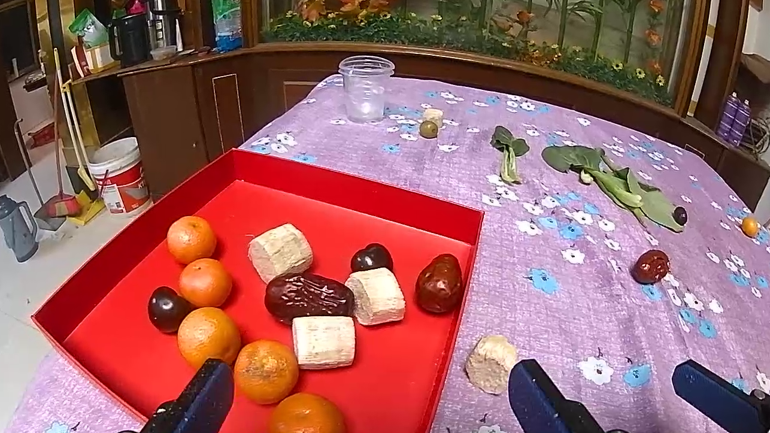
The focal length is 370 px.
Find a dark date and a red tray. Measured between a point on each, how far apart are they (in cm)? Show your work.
Dark date: pixel (291, 297), depth ≈ 19.9 cm
Red tray: pixel (388, 397), depth ≈ 18.6 cm
Gap across the image ≈ 7.5 cm
Depth gap = 19.9 - 18.6 = 1.3 cm
Distance = √(gap across the image² + depth gap²) = √(7.5² + 1.3²) = 7.6 cm
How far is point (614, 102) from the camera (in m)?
1.101
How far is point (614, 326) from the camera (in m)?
0.227
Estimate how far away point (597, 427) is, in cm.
7.1
